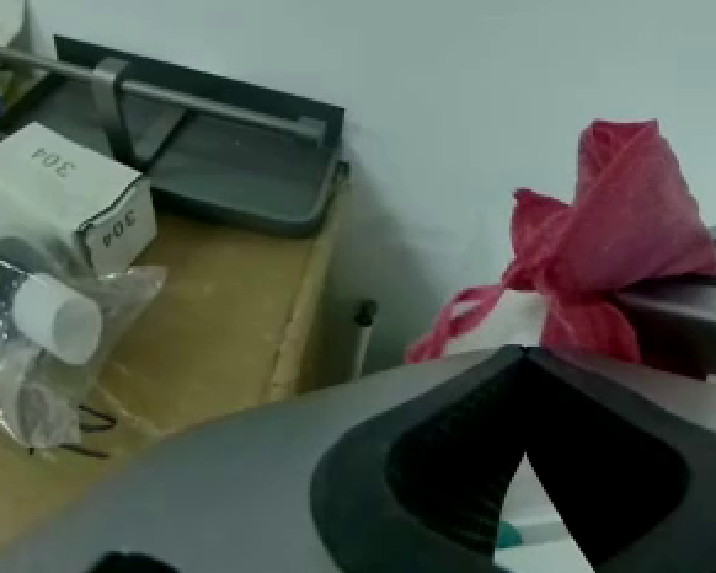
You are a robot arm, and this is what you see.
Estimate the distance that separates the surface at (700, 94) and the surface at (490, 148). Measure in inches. 8
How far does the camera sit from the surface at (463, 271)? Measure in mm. 413
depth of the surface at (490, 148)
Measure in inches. 12
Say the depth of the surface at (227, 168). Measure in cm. 29
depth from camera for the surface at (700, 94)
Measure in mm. 205
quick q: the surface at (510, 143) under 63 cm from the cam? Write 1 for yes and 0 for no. 1
